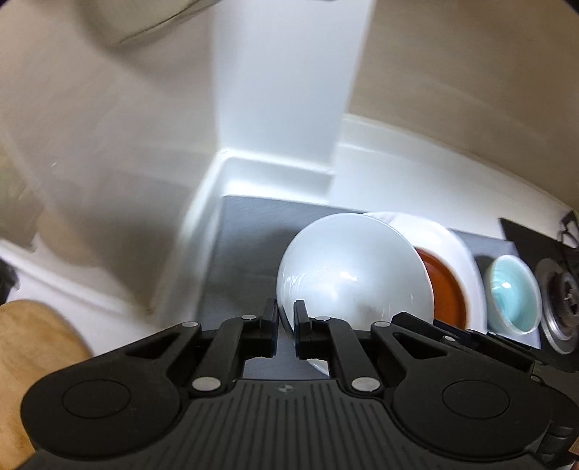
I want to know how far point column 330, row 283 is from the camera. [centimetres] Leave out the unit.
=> 17.9
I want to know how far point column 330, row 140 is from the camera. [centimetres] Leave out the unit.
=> 30.4
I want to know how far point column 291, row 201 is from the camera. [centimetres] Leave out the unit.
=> 35.4
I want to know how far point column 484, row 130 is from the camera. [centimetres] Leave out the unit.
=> 35.9
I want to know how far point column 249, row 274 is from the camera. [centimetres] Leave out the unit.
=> 29.7
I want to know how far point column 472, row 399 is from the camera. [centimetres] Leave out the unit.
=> 4.7
